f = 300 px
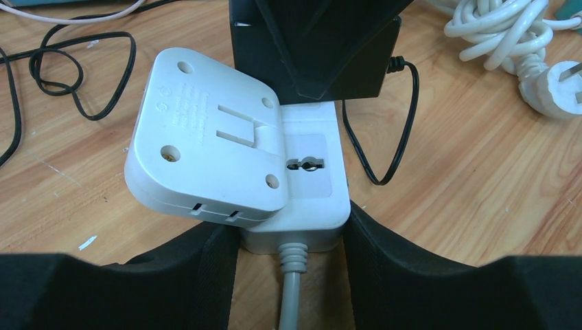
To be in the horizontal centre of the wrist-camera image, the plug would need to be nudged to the left.
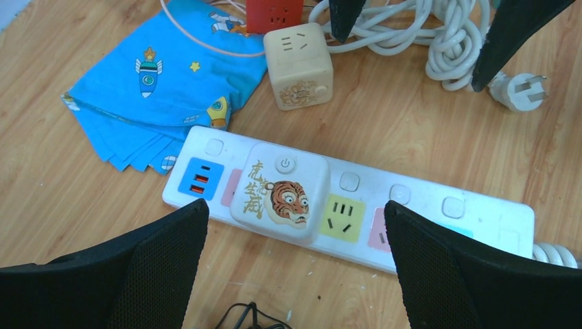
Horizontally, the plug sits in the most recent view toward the right.
